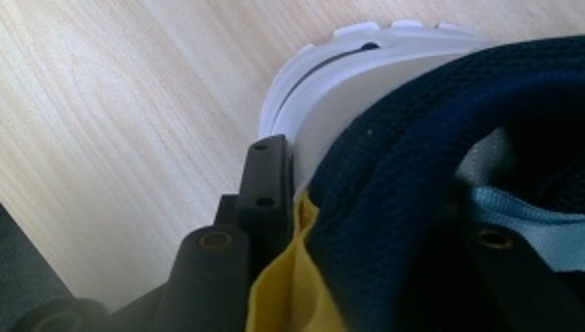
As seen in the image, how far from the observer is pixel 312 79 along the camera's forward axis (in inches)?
4.89

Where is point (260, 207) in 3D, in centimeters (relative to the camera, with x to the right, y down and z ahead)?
(-0.6, 0.8, 8.2)

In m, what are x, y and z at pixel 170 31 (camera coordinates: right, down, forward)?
(-0.044, -0.049, 0.153)

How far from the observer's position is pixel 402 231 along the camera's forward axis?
0.238ft

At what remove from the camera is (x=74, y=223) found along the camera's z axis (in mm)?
181

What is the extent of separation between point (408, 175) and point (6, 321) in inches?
13.09

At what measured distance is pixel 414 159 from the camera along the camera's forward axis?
0.075 metres

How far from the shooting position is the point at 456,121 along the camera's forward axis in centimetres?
7.5

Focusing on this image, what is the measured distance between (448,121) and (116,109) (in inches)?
5.16

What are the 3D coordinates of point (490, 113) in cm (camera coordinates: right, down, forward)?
(3.5, -0.9, 7.6)

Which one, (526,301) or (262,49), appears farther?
(262,49)

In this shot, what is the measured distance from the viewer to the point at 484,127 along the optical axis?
7.7cm

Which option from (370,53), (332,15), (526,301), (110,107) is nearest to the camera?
(526,301)

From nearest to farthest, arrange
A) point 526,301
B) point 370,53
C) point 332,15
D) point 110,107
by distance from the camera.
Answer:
point 526,301 < point 370,53 < point 332,15 < point 110,107

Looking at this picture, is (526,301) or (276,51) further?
(276,51)

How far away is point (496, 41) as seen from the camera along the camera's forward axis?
13.3cm

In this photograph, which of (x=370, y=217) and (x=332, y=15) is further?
(x=332, y=15)

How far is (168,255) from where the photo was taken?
0.177 metres

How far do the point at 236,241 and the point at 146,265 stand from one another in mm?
121

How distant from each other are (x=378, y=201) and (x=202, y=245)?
0.030m

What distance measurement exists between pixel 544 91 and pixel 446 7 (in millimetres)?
68

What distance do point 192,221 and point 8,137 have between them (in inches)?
3.37

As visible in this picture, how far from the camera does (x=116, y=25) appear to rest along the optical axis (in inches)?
6.16
